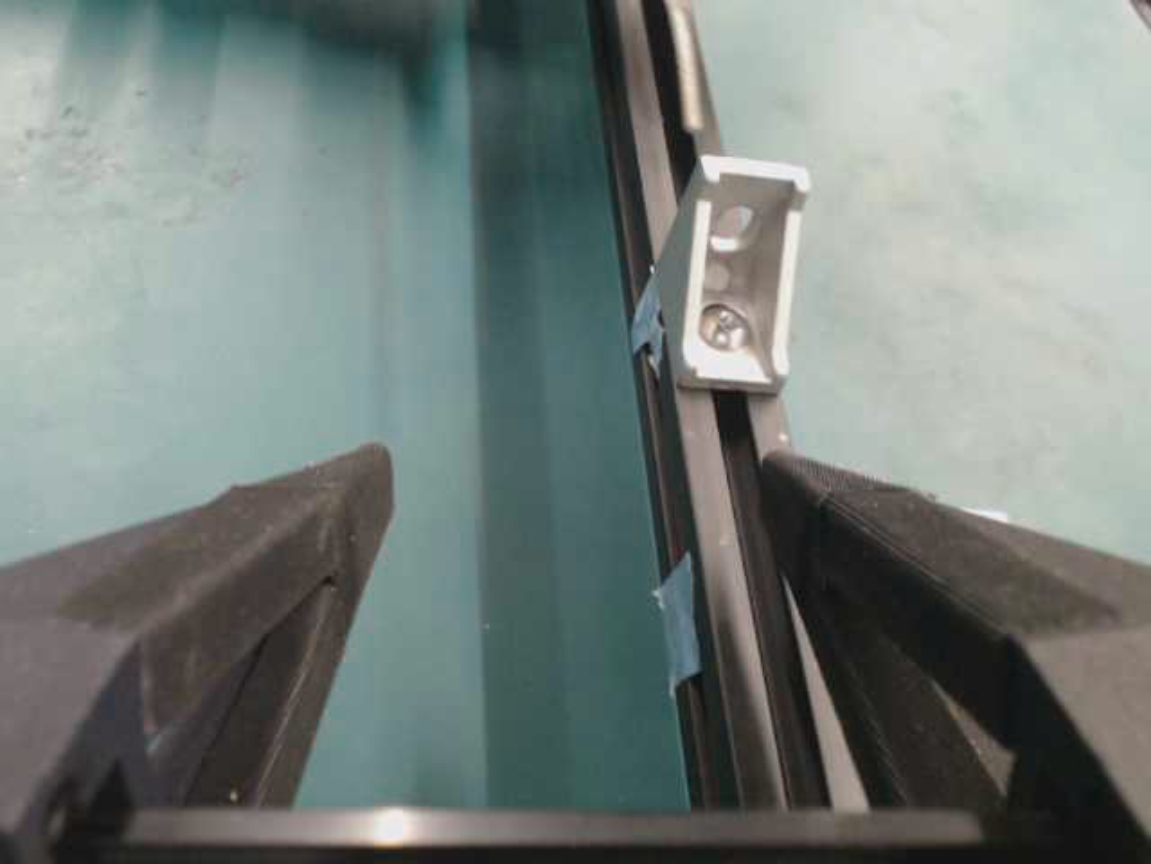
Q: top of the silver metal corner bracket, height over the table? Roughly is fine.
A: 0.06 meters
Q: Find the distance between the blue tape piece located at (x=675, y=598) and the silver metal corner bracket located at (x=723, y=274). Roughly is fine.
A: 0.06 meters
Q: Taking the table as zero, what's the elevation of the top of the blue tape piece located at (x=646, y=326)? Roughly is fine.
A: 0.03 meters
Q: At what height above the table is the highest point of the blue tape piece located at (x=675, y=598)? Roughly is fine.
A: 0.03 meters
